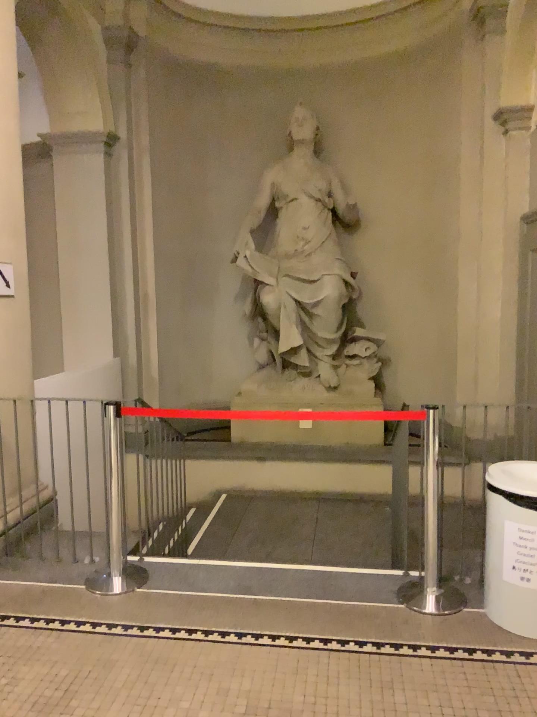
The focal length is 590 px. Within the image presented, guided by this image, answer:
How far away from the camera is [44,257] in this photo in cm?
437

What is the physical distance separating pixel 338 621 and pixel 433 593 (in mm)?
538

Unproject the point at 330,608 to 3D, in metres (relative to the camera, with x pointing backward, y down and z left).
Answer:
(-3.01, 1.30, -0.32)

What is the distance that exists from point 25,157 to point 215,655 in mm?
3378

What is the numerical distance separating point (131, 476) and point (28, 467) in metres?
0.82

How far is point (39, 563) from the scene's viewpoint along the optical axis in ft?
11.4

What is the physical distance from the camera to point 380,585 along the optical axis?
319 cm

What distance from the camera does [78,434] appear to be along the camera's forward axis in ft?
11.6

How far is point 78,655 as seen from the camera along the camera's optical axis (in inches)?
104

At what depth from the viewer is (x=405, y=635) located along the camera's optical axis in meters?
2.73

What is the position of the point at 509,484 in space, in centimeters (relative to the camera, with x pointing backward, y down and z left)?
(-274, 62, -111)

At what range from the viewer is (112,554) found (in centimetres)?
338

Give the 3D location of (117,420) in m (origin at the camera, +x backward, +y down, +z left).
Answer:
(-3.33, 0.39, 0.84)

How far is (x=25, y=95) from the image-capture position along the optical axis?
4.16m

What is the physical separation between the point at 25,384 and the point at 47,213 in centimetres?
131

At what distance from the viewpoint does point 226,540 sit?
4910 mm

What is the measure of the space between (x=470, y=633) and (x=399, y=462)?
37.5 inches
